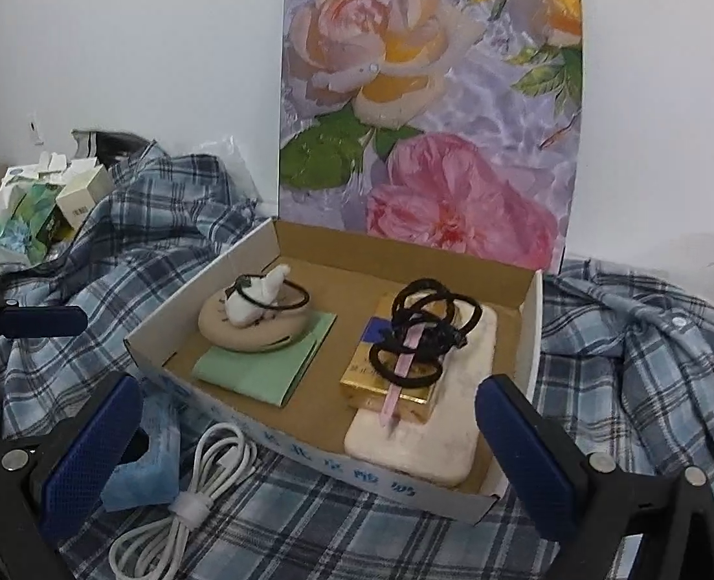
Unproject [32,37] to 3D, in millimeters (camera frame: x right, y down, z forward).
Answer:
(-716, -565, 530)

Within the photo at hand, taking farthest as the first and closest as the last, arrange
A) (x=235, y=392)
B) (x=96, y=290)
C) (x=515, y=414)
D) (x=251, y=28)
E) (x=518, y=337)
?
1. (x=251, y=28)
2. (x=96, y=290)
3. (x=518, y=337)
4. (x=235, y=392)
5. (x=515, y=414)

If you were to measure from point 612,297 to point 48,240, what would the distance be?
57.8cm

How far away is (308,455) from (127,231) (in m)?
0.329

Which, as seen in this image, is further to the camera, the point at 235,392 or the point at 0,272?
the point at 0,272

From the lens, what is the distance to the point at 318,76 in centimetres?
34.5

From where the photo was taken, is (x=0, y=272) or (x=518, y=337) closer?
(x=518, y=337)

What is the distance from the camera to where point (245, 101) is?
435 mm

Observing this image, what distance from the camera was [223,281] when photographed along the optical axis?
1.000ft

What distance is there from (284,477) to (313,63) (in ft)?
1.162

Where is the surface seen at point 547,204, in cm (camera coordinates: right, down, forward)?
(15.5, -6.5, 29.0)

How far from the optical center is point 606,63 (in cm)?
25.8

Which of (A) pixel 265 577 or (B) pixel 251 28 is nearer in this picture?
(A) pixel 265 577

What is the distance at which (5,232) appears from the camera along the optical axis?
31.9 centimetres

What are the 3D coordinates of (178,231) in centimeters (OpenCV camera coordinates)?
(-19.7, -6.4, 40.7)

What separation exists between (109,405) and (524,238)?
1.015ft

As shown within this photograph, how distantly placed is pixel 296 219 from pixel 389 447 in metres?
0.275

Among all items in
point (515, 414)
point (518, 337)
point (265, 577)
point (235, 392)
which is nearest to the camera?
point (515, 414)

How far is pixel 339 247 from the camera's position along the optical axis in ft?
1.099

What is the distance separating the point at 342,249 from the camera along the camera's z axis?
334 millimetres

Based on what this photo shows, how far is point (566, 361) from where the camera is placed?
25.5 cm

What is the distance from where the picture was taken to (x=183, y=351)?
269 millimetres

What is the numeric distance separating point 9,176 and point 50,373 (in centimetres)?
40.0
